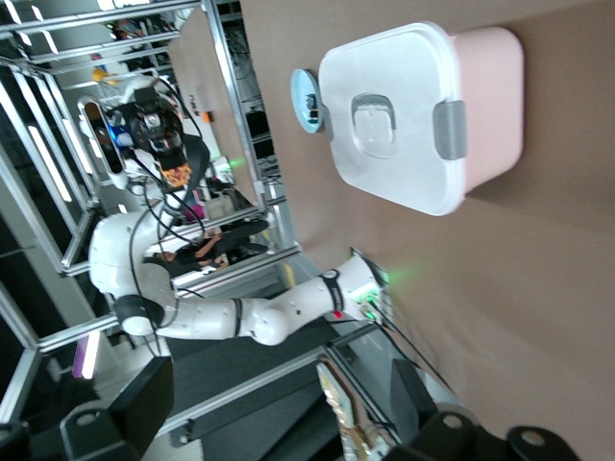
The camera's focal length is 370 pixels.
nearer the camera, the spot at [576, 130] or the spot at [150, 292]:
The spot at [576, 130]
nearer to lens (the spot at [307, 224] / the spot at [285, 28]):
The spot at [285, 28]
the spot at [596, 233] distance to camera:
0.459 meters
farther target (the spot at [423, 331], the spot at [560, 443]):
The spot at [423, 331]
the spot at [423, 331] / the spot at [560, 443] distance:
0.896 meters
